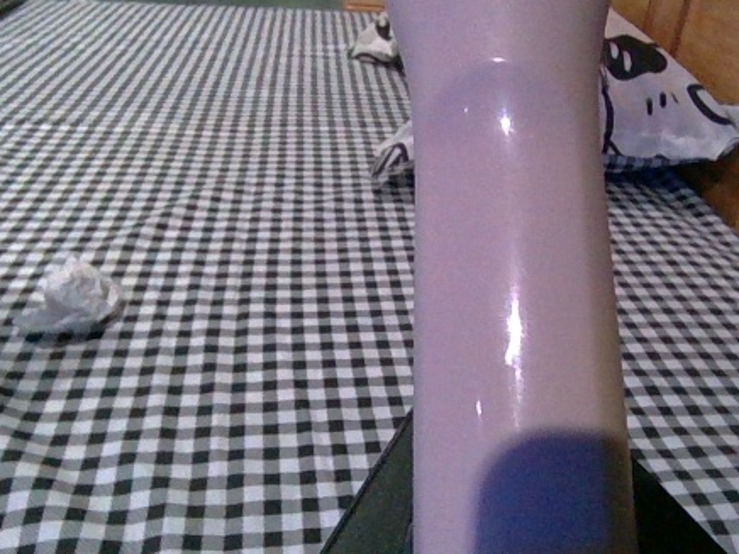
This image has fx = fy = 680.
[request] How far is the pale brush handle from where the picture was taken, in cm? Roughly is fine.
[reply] 8
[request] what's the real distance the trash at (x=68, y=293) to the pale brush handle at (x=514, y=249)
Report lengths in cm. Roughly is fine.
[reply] 51
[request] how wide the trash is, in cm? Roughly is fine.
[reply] 5
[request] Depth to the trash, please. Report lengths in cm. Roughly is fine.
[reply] 50
